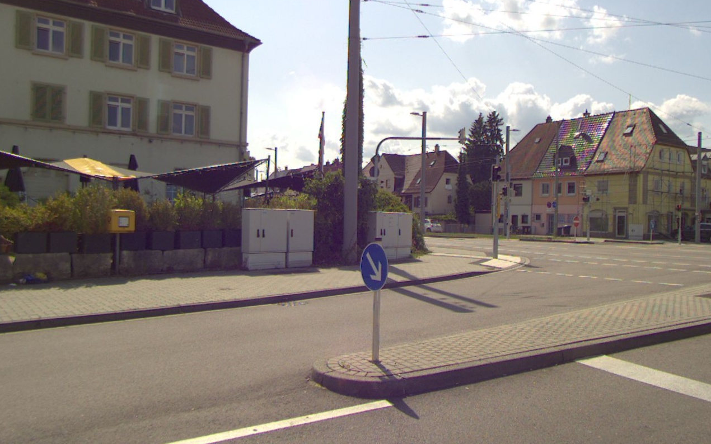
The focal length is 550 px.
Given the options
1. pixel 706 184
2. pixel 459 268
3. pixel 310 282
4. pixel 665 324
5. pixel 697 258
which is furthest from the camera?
pixel 706 184

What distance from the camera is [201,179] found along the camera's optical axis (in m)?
16.7

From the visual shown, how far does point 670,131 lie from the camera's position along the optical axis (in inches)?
2184

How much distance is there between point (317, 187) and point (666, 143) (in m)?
49.8

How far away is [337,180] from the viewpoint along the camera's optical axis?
16.1 metres

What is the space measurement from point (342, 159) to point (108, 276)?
6.98 metres

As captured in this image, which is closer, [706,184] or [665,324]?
[665,324]

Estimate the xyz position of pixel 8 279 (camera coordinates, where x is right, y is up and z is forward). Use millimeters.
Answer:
(-6647, -1049, 10467)

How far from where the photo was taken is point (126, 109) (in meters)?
26.9

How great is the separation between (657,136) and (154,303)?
183 feet

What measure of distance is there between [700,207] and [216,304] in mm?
60403

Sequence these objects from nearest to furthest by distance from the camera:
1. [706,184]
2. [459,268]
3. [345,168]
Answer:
1. [459,268]
2. [345,168]
3. [706,184]

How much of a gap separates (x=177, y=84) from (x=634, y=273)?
22724mm

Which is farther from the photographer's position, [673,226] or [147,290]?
[673,226]

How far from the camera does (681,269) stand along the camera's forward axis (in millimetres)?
14546

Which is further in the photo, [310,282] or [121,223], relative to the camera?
[121,223]

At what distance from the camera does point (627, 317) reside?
693 centimetres

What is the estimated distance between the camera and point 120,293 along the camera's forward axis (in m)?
9.15

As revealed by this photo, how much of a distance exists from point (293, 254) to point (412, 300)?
596cm

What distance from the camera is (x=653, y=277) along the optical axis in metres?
12.5

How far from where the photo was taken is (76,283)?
10226 mm

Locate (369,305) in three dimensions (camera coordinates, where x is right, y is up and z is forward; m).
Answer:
(0.22, -1.30, 9.01)

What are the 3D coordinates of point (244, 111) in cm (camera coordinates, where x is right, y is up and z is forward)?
(-606, 579, 2992)
